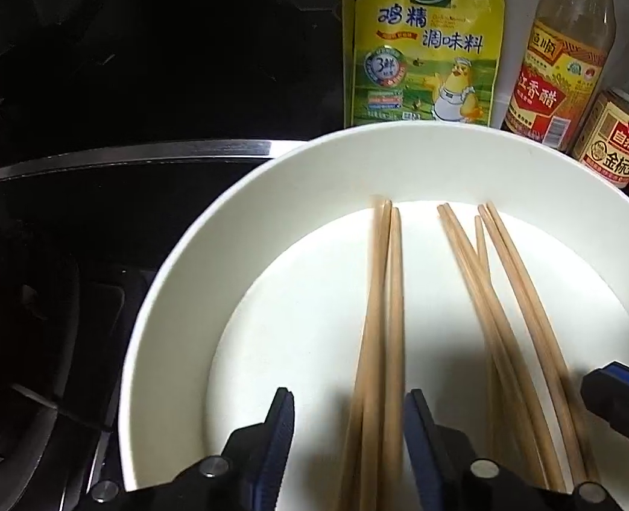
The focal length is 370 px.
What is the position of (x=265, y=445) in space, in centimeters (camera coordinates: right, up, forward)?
(-1.3, -4.8, 8.5)

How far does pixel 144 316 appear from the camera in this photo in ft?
0.44

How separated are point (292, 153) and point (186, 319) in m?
0.10

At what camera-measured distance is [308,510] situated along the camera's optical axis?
0.439 feet

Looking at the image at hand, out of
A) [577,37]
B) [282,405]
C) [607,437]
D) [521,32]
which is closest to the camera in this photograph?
[282,405]

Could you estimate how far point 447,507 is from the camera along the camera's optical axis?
0.06 meters

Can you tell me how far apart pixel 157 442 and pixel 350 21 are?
0.29 metres

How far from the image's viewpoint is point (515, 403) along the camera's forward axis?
15.1cm

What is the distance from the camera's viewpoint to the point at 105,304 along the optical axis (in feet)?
0.77

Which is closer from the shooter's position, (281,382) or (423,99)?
(281,382)

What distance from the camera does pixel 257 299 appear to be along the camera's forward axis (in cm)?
20.1

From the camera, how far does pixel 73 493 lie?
15.4 cm

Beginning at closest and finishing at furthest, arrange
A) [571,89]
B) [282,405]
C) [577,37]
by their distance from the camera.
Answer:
[282,405]
[577,37]
[571,89]

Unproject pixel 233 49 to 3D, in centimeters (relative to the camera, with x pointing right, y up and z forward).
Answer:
(-7.3, 18.2, 28.3)

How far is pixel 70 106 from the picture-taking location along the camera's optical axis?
0.41m

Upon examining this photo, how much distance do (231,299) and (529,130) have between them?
0.853 feet

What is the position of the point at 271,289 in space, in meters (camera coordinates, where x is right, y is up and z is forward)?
(-0.024, -0.019, 0.204)

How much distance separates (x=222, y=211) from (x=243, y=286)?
0.05 meters

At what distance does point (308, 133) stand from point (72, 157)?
29.4cm

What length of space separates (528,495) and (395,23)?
0.32 m

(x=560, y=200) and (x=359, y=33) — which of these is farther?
(x=359, y=33)

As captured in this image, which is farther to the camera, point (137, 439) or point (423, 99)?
point (423, 99)

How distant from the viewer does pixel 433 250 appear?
0.693ft
